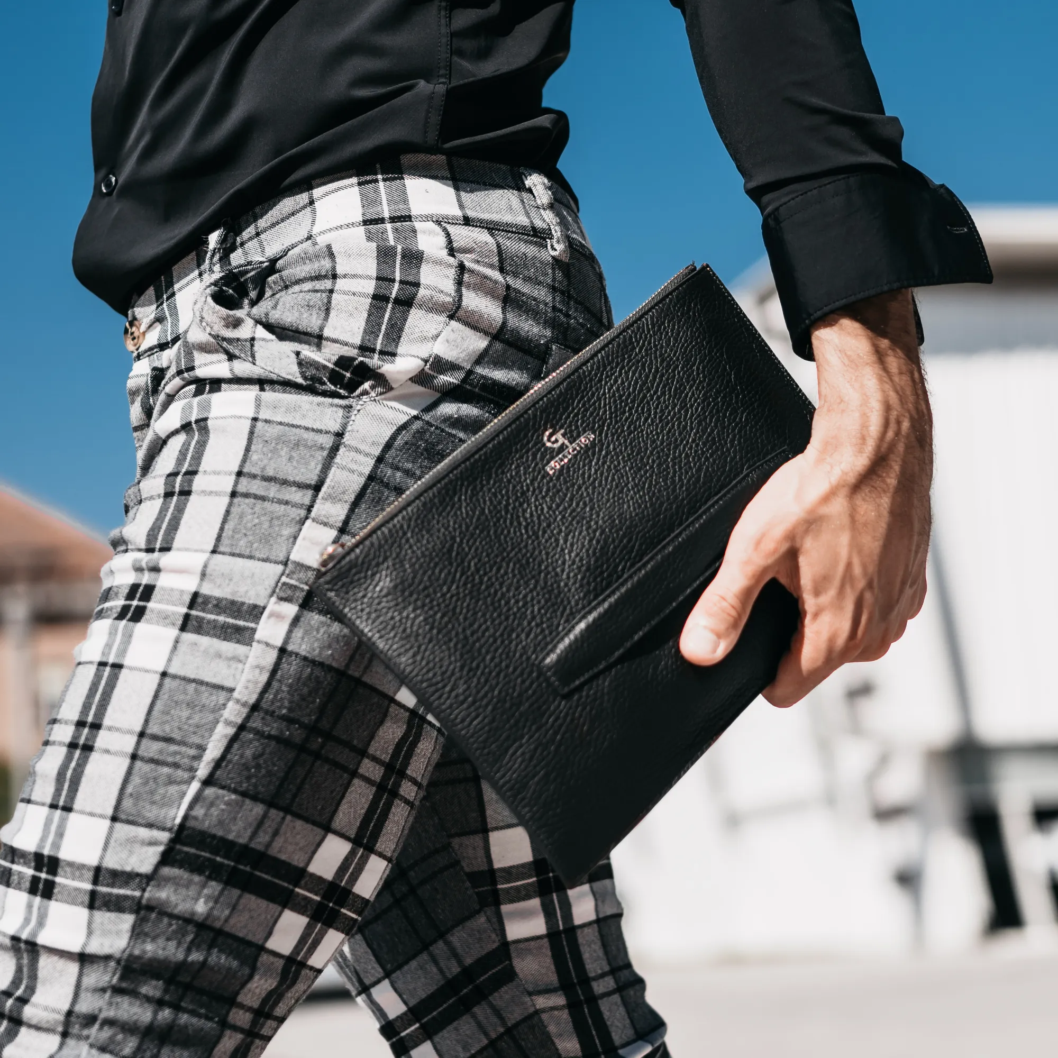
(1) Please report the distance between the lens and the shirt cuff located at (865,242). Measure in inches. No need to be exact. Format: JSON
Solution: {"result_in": 40}
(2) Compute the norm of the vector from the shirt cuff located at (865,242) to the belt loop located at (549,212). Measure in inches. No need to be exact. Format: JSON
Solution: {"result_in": 7}
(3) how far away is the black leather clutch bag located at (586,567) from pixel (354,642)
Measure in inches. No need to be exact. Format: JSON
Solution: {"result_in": 5}
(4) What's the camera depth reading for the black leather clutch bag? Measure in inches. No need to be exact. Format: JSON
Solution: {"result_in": 38}
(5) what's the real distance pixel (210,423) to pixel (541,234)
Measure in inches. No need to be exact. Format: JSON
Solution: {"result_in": 8}
